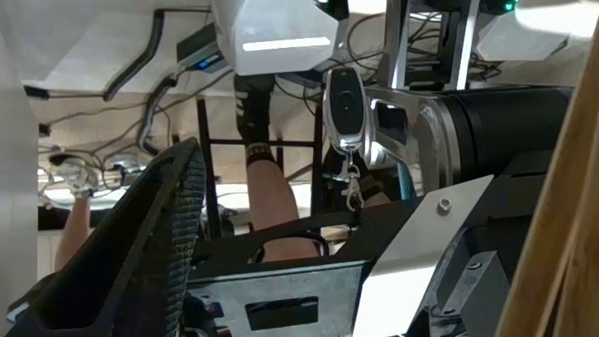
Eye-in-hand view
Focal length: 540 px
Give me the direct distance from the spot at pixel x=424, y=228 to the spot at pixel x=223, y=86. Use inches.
46.3 in.
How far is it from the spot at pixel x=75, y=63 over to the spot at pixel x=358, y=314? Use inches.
43.3 in.
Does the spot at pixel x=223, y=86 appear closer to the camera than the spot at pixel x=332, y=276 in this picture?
No.
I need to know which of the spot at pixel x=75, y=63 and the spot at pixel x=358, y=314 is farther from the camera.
The spot at pixel x=75, y=63.
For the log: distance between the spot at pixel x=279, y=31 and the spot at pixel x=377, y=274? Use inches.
18.5 in.
